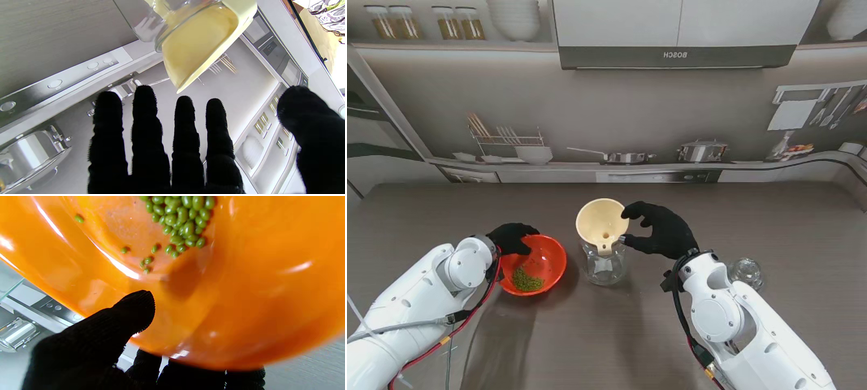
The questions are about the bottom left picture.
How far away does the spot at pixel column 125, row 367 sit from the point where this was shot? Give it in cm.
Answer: The spot at pixel column 125, row 367 lies at roughly 35.9 cm from the camera.
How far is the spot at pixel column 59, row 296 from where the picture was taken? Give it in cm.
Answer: The range from the camera to the spot at pixel column 59, row 296 is 11.6 cm.
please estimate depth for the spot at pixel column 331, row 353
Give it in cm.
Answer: In camera coordinates, the spot at pixel column 331, row 353 has a depth of 12.1 cm.
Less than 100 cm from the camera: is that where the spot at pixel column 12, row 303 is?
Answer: yep
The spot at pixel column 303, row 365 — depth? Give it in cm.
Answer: The range from the camera to the spot at pixel column 303, row 365 is 15.3 cm.
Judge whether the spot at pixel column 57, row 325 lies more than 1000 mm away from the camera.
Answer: nope
